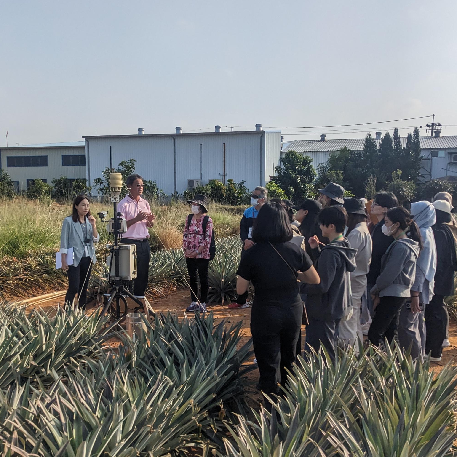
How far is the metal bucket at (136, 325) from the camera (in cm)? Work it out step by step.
Edge pixels: (136, 312), (136, 337)
True size ~ 23.6 cm
Size in the image = 337 - 312 = 25 px
Focal length ~ 500 px
Depth = focal length * true size / size in the image = 500 * 23.6 / 25 = 472.0 cm
